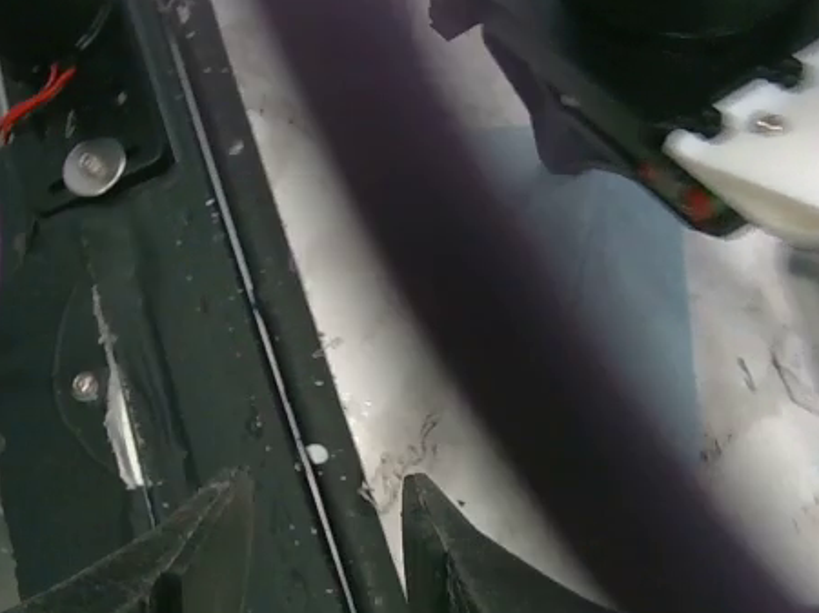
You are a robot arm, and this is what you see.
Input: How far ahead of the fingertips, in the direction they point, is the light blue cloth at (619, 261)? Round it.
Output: approx. 5 inches
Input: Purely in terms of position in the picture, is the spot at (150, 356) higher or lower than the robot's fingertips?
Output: higher
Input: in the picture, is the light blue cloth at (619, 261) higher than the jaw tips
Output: yes
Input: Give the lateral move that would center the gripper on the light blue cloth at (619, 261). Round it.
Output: 4 inches to the right
